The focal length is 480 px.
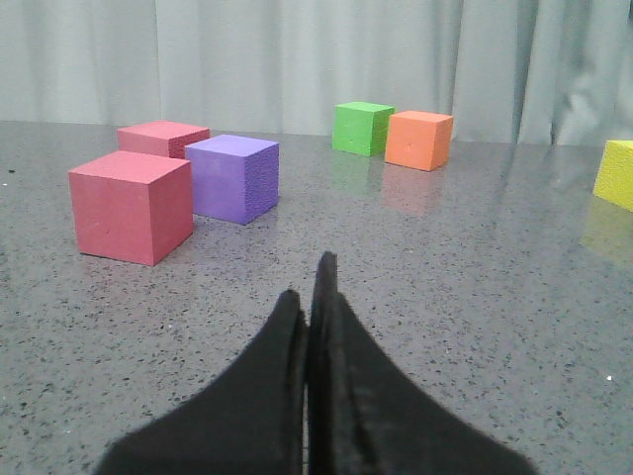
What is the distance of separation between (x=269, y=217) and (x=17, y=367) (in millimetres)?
231

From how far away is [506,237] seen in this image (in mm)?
414

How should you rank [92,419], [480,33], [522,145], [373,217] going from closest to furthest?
[92,419] → [373,217] → [480,33] → [522,145]

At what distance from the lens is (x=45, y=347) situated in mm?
252

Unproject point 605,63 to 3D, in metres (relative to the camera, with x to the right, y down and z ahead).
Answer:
(0.424, -0.223, 0.719)

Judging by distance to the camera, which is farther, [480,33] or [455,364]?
[480,33]

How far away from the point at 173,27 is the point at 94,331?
54.7cm

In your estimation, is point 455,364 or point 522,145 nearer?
point 455,364

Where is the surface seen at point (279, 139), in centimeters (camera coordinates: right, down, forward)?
(-5.6, -11.3, 71.7)

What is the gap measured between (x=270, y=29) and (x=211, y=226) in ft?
1.315

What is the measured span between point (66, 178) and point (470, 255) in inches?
15.86

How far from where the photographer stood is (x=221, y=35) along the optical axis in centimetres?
69.9

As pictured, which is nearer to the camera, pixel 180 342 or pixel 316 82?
pixel 180 342

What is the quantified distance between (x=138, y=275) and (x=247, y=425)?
0.283 meters

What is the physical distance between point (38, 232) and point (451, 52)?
0.586 metres

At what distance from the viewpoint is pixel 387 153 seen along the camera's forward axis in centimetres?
61.4

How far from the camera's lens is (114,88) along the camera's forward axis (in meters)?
0.725

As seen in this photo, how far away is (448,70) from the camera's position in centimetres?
72.1

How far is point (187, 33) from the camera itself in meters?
0.696

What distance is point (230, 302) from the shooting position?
0.298 meters

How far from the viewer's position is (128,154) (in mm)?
369

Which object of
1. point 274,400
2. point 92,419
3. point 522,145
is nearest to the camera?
point 274,400

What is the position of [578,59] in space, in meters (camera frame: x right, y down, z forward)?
(0.389, -0.232, 0.729)
